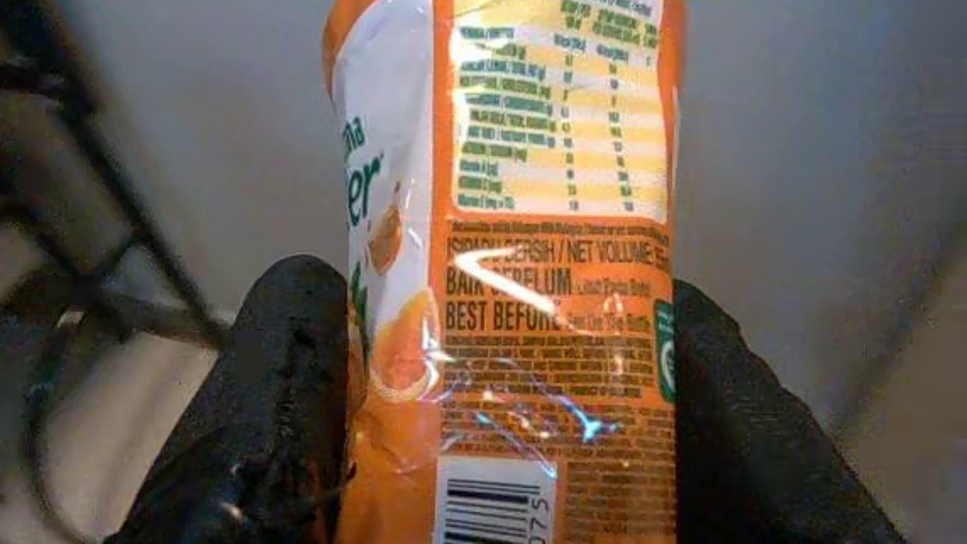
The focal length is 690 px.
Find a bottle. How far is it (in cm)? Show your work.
Pixel: (505, 38)
Endpoints: (349, 249), (669, 249)
Apparent size = 669 - 349 = 320 px
True size ≈ 3.2 cm
Distance from the camera = focal length · true size / apparent size = 690 · 3.2 / 320 = 6.9 cm
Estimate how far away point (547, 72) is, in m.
0.068
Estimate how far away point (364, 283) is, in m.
0.069
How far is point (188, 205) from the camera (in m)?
0.816
